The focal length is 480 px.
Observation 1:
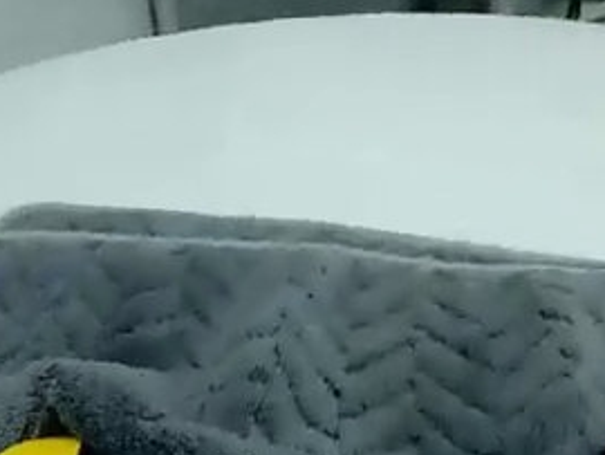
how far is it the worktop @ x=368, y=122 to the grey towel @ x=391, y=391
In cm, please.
24.3

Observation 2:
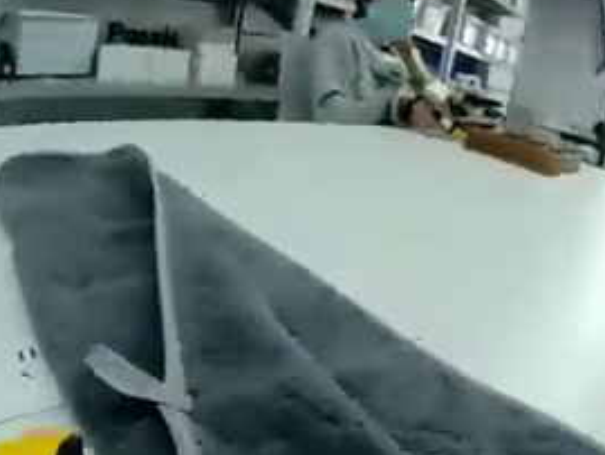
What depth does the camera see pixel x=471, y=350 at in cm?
25.8

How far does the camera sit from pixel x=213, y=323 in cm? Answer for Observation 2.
22.0

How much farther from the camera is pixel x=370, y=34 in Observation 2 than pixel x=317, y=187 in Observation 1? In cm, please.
132.7

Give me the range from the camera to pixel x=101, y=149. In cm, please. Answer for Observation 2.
56.7

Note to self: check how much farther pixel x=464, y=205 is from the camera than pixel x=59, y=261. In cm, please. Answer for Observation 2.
32.3

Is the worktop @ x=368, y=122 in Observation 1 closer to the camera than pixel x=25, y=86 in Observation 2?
Yes.

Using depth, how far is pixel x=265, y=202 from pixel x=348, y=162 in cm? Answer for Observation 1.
6.3

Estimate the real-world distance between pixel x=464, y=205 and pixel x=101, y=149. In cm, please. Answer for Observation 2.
47.2

